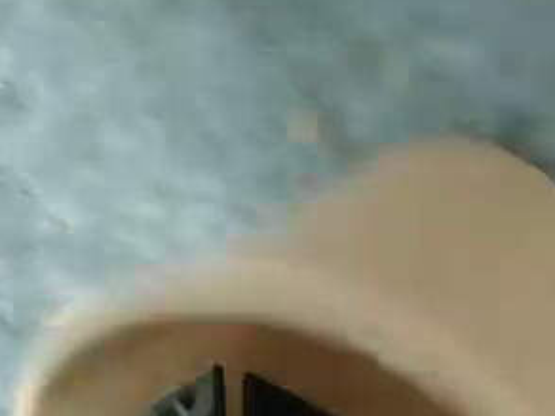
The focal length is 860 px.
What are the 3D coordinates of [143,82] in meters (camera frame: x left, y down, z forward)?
(0.025, -0.023, 0.162)

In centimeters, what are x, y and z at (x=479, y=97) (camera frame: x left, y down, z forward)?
(-3.8, -2.1, 16.2)

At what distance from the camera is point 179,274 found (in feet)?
0.582

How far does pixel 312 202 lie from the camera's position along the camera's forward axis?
169 millimetres

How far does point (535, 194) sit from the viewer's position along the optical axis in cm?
16.4

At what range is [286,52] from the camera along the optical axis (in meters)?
0.160

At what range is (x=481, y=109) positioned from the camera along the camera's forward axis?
16.3cm

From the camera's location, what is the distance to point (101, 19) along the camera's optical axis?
0.519ft

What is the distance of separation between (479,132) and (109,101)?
0.230 ft

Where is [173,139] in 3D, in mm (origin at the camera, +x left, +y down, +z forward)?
(20, -13, 167)

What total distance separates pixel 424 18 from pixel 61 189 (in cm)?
7.6

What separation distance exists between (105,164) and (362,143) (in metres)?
0.050

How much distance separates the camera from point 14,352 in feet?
0.613

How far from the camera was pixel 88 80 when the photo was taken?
16.2cm

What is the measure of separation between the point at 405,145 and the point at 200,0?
0.046 m

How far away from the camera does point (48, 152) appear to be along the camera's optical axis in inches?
6.63

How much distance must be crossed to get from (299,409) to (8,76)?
85 mm
